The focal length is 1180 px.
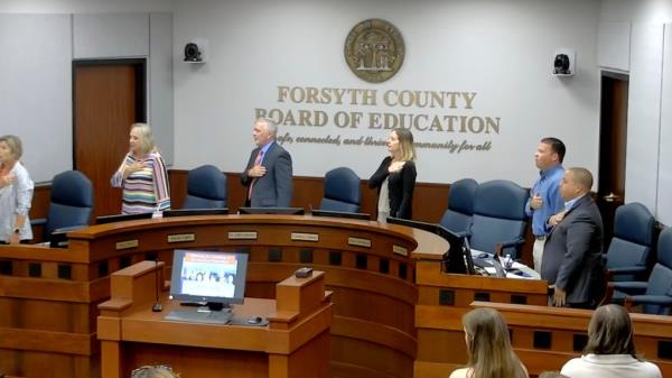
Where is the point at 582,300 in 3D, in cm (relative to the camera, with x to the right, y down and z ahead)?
(152, 68, 723)

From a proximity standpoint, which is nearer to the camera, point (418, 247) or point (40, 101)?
point (418, 247)

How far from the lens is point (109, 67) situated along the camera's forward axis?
11.9 meters

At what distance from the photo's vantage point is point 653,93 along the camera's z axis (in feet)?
31.0

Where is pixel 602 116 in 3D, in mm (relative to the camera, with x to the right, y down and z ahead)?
(2638, -722, 11680)

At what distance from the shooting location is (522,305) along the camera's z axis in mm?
6652

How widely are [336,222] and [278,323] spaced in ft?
6.78

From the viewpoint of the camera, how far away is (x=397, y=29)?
1208 cm

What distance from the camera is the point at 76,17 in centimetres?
1130

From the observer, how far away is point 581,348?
655 centimetres

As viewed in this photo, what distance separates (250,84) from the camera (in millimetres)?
12562

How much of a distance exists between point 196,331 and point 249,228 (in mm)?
2072

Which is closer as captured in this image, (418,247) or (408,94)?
(418,247)

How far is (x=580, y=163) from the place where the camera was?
38.7 feet

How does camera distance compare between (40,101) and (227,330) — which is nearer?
(227,330)

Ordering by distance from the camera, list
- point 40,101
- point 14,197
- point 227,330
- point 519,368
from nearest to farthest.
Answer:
point 519,368, point 227,330, point 14,197, point 40,101

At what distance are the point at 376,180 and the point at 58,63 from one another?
3351 mm

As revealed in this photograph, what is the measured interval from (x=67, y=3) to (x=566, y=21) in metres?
4.87

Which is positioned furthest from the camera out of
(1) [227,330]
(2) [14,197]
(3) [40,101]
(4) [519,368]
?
(3) [40,101]

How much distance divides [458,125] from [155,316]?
5828 mm

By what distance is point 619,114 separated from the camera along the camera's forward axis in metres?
11.3

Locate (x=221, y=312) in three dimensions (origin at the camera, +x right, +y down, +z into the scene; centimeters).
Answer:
(-67, 72, 688)

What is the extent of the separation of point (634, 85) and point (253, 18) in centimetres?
428
